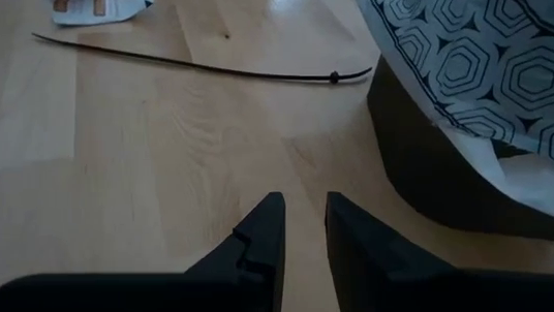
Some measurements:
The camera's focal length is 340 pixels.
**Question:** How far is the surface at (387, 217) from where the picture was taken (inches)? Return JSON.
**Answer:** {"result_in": 8.2}

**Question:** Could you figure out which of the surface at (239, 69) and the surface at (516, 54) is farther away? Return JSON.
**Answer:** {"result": "surface at (239, 69)"}

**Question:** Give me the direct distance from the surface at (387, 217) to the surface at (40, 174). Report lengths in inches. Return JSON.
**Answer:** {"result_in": 8.0}

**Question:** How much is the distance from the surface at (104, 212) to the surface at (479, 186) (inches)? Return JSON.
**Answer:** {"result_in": 7.9}

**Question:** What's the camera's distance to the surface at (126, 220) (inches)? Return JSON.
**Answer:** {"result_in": 7.0}

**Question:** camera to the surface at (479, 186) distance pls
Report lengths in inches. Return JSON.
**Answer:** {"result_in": 7.1}

